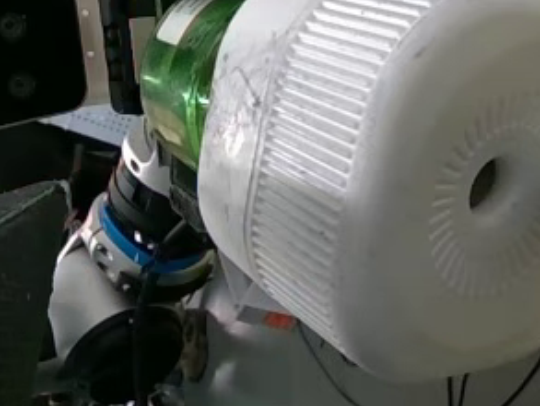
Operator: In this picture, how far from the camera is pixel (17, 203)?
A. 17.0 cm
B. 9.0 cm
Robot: B
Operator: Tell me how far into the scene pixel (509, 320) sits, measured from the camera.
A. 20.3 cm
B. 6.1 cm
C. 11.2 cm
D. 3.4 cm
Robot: C
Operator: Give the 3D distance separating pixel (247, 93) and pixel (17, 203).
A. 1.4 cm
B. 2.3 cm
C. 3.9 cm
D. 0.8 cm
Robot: C
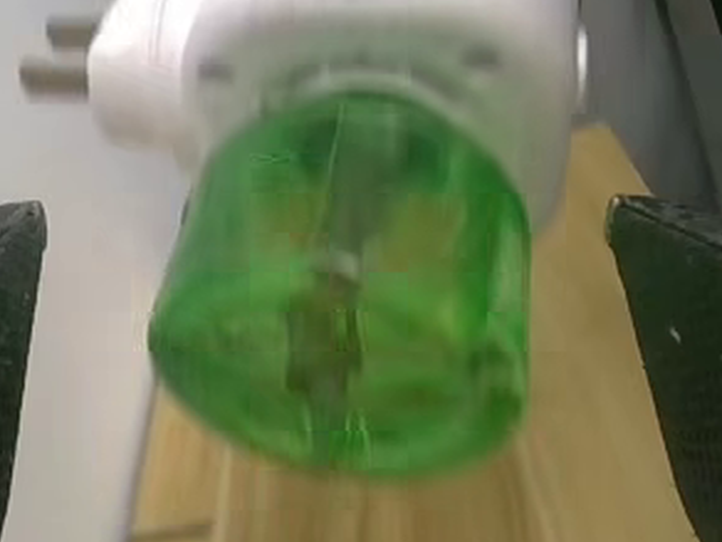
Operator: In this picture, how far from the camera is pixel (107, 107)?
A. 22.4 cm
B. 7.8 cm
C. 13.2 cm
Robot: C
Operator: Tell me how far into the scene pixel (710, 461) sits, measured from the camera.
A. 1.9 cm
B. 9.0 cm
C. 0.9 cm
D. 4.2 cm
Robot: B
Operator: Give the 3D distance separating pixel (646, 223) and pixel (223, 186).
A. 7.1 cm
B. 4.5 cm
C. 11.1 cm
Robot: B
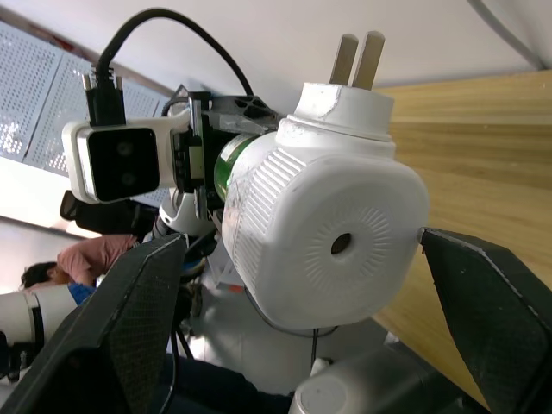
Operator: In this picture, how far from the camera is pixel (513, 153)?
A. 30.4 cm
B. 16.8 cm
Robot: A
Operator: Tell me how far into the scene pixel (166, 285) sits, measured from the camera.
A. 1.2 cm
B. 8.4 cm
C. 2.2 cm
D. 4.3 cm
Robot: B
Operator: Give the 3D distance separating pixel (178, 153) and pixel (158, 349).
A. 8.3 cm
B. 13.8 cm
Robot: B
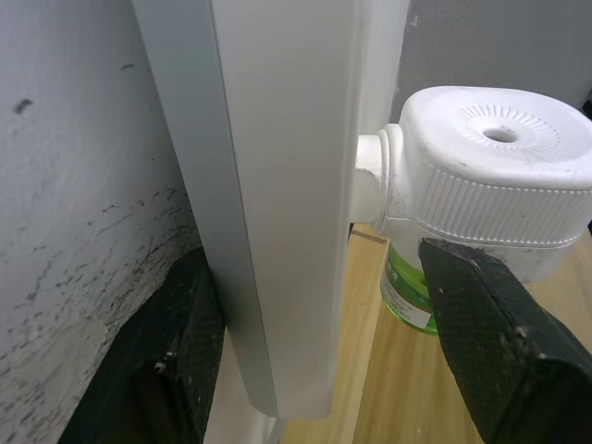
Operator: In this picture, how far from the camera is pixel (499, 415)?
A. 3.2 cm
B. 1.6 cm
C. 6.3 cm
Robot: C
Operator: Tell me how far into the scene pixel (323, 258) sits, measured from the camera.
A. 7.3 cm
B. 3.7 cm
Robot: A
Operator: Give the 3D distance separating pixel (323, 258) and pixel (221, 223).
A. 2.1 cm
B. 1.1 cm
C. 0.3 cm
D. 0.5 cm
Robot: A
